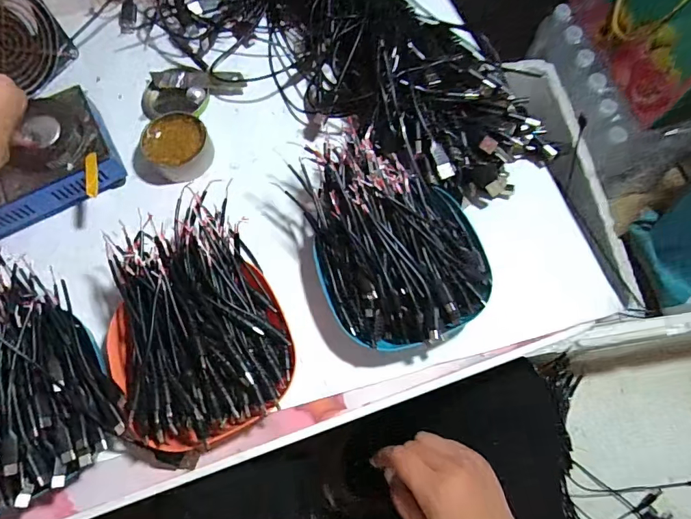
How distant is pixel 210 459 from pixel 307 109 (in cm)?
34.3

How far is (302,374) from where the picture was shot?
14.82 inches

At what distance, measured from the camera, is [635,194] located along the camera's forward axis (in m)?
1.00

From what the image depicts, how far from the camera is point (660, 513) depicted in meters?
0.62

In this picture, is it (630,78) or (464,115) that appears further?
(630,78)

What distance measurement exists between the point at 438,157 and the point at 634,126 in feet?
1.93

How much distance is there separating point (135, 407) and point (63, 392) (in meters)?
0.06

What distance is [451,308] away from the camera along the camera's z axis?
0.35 meters

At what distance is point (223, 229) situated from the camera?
0.37 m

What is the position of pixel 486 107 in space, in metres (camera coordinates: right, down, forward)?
(0.129, -0.139, 0.407)

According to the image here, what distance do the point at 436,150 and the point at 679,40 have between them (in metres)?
0.54

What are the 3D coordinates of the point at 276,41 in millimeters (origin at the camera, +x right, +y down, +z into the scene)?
(-77, -243, 496)

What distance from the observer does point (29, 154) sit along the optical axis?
1.270 ft

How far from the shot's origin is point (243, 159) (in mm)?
450

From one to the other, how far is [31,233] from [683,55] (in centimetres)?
87.2

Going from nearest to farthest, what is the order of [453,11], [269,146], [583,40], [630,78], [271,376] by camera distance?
[271,376] → [269,146] → [453,11] → [630,78] → [583,40]

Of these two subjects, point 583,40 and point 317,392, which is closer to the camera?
point 317,392

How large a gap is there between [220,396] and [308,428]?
0.08 m

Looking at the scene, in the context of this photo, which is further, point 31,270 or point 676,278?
point 676,278

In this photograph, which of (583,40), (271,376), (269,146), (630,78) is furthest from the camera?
(583,40)

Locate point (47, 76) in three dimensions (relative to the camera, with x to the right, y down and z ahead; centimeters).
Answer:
(-31.6, -19.4, 47.1)

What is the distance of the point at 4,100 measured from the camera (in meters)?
0.31

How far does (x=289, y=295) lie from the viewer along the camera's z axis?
0.40 m
